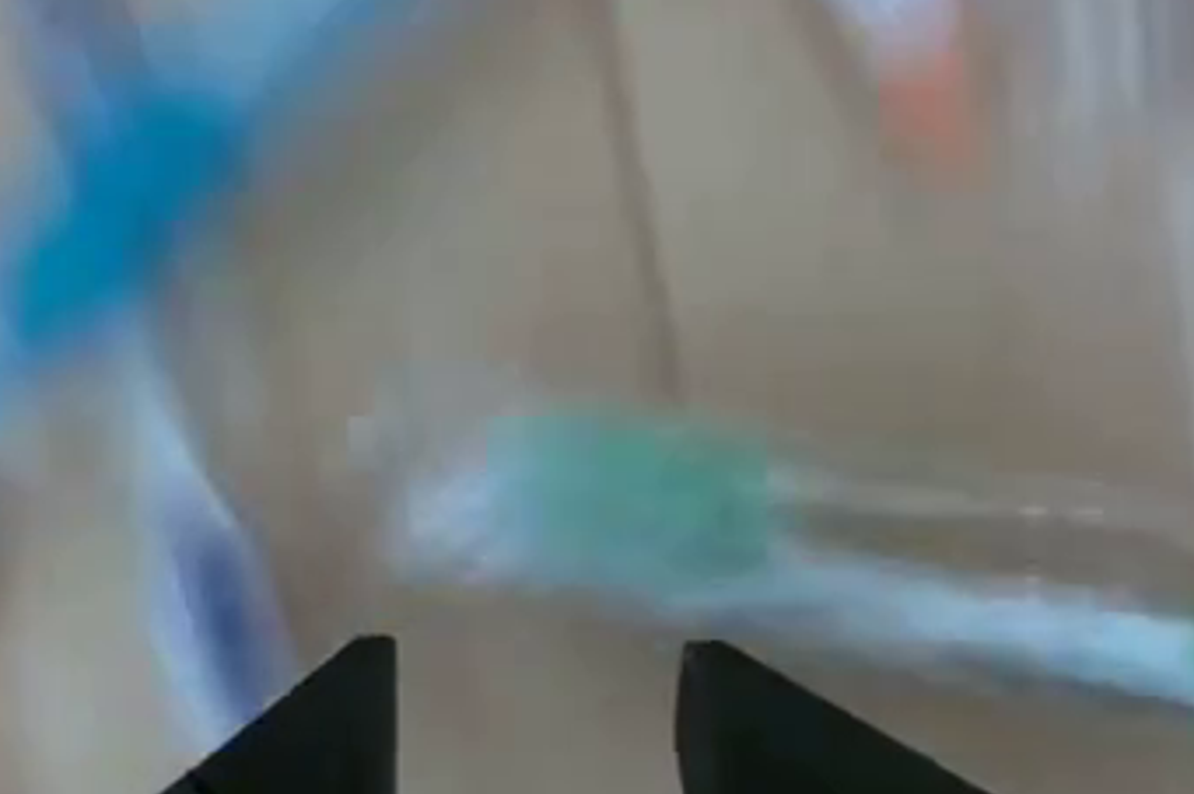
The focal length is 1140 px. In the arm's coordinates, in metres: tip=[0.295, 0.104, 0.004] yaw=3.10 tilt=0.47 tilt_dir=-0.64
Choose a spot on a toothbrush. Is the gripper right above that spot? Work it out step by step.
Toothbrush: at (628, 508)
Spot straight below the gripper: (583, 646)
Error right in the picture: about 0.005 m
Error up in the picture: about 0.015 m
Picture right, in the arm's axes = (cos(yaw), sin(yaw)) = (cos(3.10), sin(3.10)) = (-0.999, 0.042)
Picture up, in the arm's axes = (-sin(yaw), cos(yaw)) = (-0.042, -0.999)
Move = error right * picture right + error up * picture up = 0.005 * (-0.999, 0.042) + 0.015 * (-0.042, -0.999) = (-0.006, -0.015) m
Target = tip + move = (0.295, 0.104) + (-0.006, -0.015) = (0.289, 0.089) m
Distance to move = sqrt((-0.006)^2 + (-0.015)^2) = 0.016 m
Lined up (within 0.02 m)? 0.016 < 0.02, so yes
